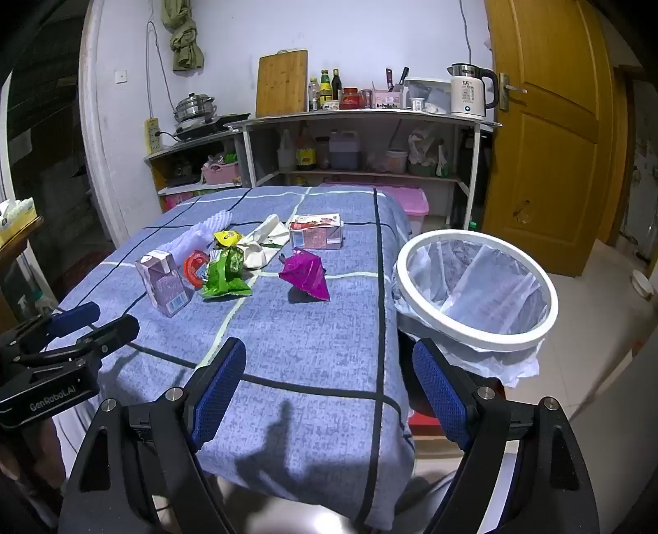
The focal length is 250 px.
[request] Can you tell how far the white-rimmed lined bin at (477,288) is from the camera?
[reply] ~39.6 centimeters
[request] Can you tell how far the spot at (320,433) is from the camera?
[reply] ~15.8 centimeters
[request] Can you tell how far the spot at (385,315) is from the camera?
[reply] ~25.2 centimeters
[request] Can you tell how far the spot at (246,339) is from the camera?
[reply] ~23.3 centimeters
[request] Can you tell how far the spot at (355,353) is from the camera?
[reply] ~21.2 centimeters
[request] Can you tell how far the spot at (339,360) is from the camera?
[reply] ~20.9 centimeters
